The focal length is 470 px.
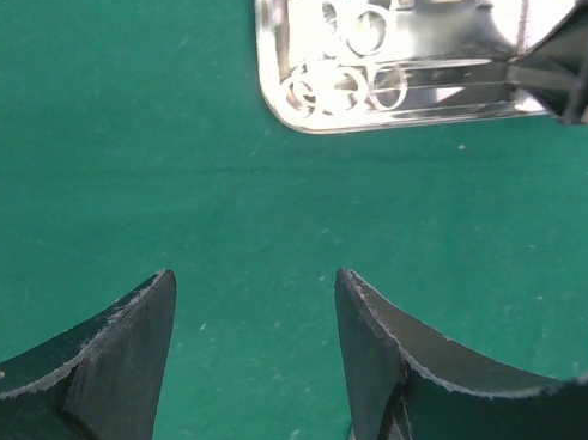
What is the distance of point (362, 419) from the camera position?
0.11m

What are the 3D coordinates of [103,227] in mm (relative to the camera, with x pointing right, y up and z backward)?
(-107, -4, -260)

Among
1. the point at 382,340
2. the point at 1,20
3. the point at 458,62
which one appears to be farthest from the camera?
the point at 458,62

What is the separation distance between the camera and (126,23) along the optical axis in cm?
23.9

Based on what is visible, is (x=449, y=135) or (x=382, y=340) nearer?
(x=382, y=340)

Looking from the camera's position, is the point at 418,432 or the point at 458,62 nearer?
the point at 418,432

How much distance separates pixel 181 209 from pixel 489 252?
219mm

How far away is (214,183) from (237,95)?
53mm

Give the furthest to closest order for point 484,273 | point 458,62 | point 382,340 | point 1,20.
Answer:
point 484,273 → point 458,62 → point 1,20 → point 382,340

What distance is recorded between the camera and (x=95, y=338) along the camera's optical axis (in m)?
0.09

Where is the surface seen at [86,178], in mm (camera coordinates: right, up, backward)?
(-114, 23, -251)

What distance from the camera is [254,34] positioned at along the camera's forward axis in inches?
10.19

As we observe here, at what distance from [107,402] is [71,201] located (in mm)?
192

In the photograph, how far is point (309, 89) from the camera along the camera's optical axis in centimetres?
27.4

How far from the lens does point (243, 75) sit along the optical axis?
26.2cm

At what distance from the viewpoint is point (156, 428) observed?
0.30 m

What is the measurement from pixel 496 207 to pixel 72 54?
287 mm

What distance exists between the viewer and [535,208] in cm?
34.2

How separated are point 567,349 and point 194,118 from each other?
1.122 feet

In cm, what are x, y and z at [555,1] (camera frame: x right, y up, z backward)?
(17.5, 14.7, -30.8)

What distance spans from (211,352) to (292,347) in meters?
0.05

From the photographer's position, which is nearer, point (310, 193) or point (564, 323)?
point (310, 193)

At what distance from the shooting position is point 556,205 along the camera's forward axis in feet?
1.14
